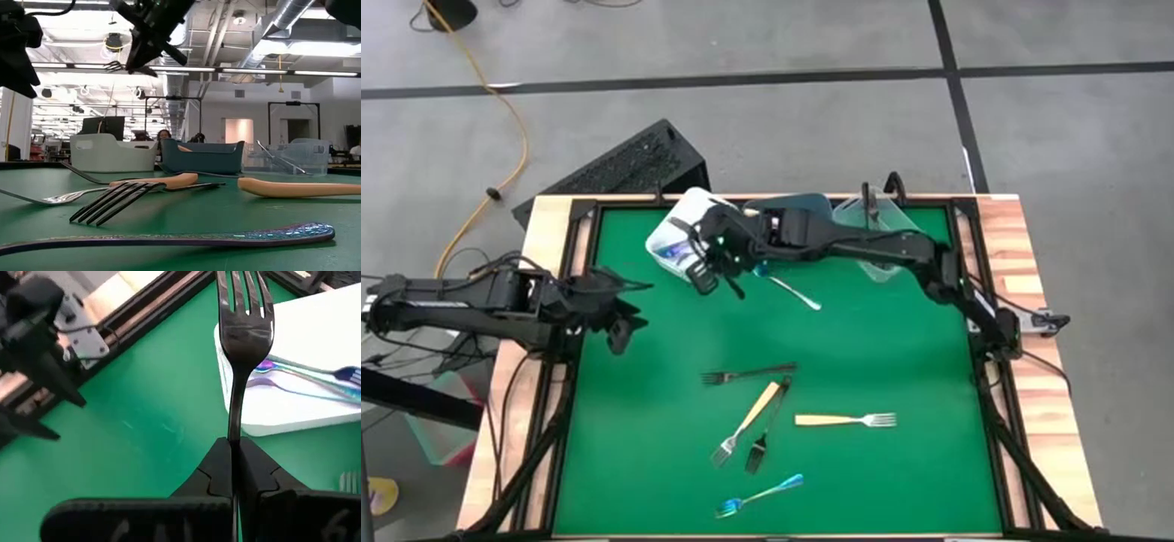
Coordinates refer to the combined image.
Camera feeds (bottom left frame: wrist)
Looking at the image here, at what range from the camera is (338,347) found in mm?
302

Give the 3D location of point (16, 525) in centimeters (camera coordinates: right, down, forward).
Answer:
(-24.0, 17.4, 37.6)

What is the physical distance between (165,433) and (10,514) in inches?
10.56

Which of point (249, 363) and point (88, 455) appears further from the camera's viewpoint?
point (88, 455)

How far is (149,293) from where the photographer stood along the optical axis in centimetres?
43.6

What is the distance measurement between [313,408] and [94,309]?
42.8cm

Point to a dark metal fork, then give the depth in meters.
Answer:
(241, 316), 0.096 meters

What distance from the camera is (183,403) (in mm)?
361

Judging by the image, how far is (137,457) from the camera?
0.353m

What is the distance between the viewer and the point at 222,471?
0.232 ft

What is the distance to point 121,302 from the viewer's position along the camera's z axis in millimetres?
465

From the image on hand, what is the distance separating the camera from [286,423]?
0.250m

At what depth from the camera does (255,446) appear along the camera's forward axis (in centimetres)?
9.0

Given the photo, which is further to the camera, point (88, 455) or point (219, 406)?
point (88, 455)

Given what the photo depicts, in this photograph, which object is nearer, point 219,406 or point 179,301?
point 219,406

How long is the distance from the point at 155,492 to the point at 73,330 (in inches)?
12.32

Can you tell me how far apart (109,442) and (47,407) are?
0.456 ft

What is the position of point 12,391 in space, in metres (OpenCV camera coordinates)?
(-0.293, -0.027, 0.450)
